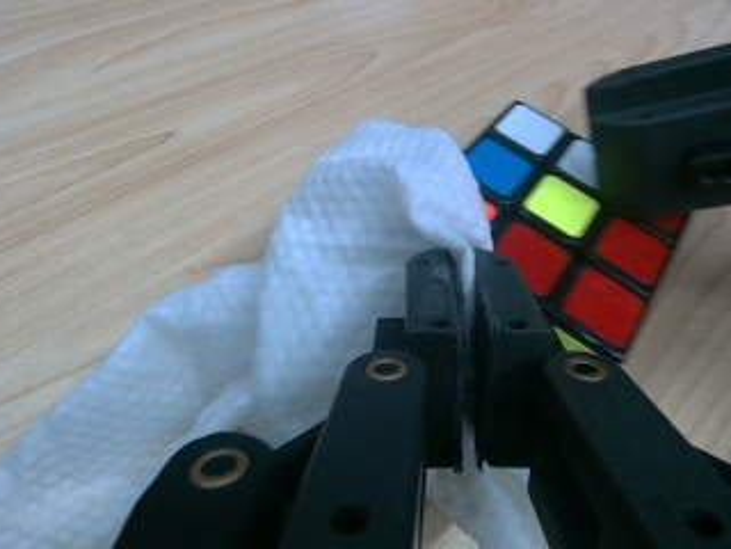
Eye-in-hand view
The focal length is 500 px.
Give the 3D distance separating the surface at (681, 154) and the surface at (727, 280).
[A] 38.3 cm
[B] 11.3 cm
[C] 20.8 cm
[B] 11.3 cm

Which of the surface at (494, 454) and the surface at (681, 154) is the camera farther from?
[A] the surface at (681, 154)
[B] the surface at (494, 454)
[A] the surface at (681, 154)

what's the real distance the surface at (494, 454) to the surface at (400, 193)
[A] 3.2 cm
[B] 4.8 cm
[B] 4.8 cm

